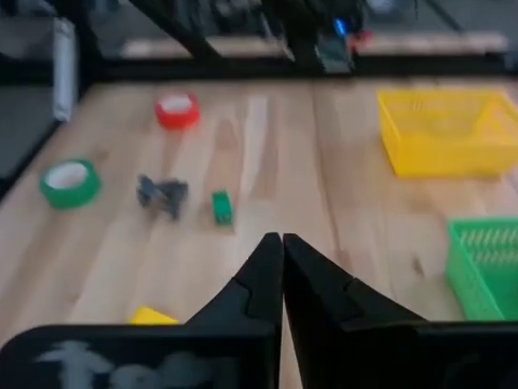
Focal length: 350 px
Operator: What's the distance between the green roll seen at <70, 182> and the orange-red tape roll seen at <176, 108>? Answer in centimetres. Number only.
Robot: 17.6
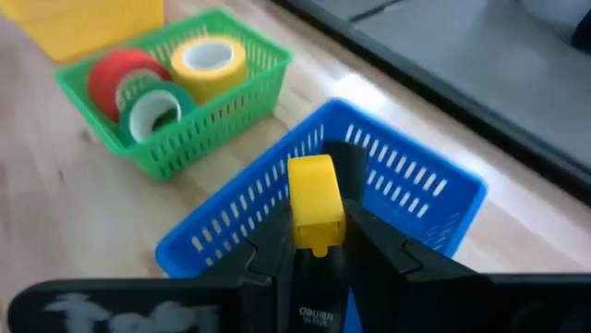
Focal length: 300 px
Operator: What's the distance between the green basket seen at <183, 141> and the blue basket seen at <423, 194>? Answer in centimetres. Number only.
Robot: 16.9
